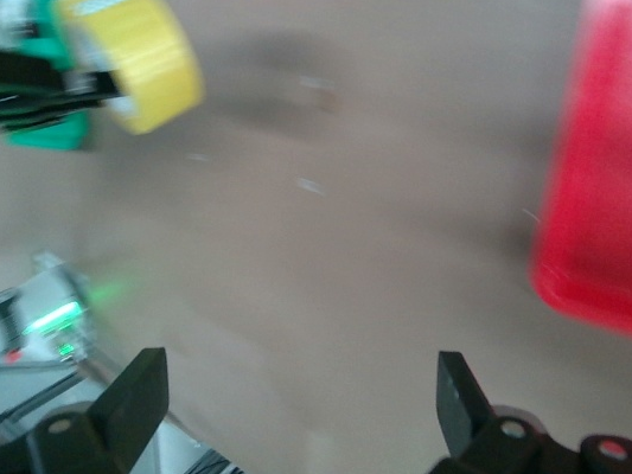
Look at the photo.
Query: Robot, how far forward along the gripper's pointing direction is the tape @ (125, 31) from your fingertips? A rough figure will do.
Result: 21 cm.
Query: How should I move — left/right, up/down — so the gripper aims at the tape @ (125, 31)? A rough figure will do.
Result: 15 cm to the left, 16 cm up.
